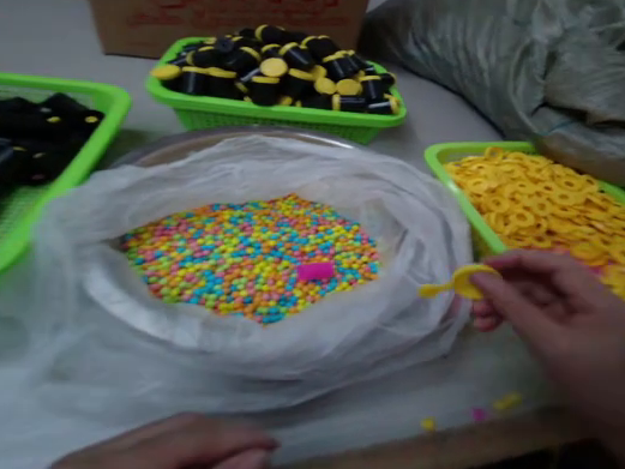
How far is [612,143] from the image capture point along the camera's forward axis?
17.10 inches

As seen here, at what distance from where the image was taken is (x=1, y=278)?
32.8cm

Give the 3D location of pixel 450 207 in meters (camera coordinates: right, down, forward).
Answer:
(0.128, -0.033, 0.349)

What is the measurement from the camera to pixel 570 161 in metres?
0.479

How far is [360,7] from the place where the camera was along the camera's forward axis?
0.596m

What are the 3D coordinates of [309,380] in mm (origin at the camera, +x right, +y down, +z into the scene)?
(2, 128, 313)

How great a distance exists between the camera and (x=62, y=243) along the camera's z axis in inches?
11.81

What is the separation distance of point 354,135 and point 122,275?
37.3cm

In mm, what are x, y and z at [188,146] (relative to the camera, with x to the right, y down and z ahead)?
(-132, -127, 413)

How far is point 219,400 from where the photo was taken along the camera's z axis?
1.028 feet

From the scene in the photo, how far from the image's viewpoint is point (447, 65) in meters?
0.712

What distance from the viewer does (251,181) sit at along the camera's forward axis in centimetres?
34.8

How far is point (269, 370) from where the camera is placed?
0.299 meters

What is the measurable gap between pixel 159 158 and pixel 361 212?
0.702 ft
